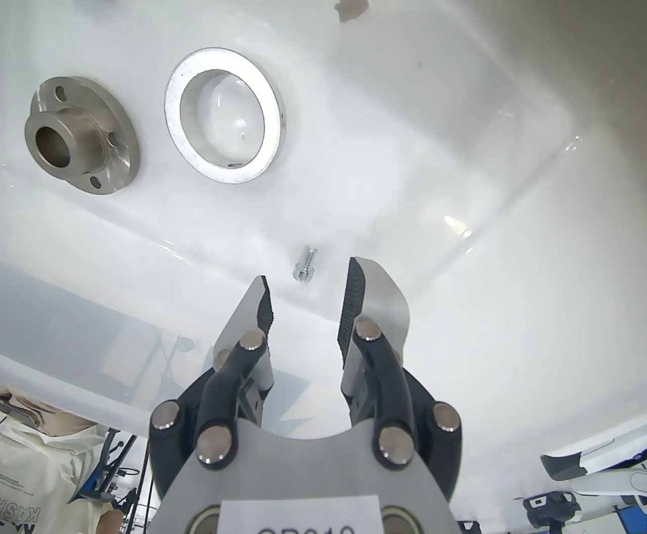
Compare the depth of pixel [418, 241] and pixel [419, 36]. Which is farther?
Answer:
Pixel [418, 241]
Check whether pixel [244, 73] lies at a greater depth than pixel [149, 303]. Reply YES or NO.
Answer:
NO
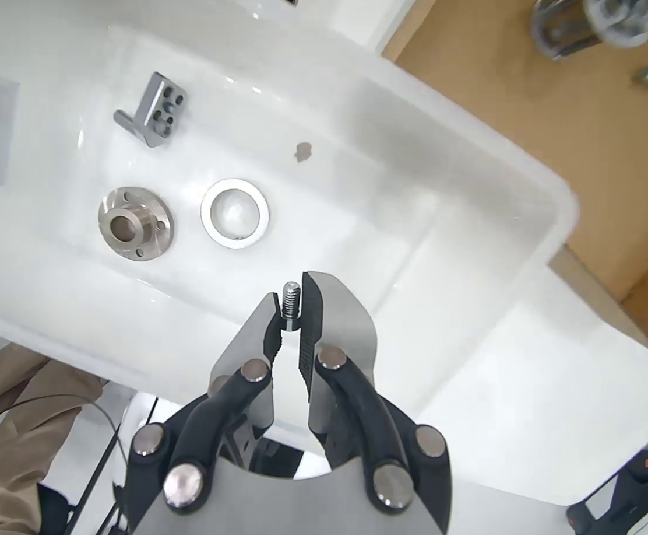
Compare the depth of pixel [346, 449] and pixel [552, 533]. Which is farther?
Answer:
Pixel [552, 533]
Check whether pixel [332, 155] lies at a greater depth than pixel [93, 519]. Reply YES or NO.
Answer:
NO
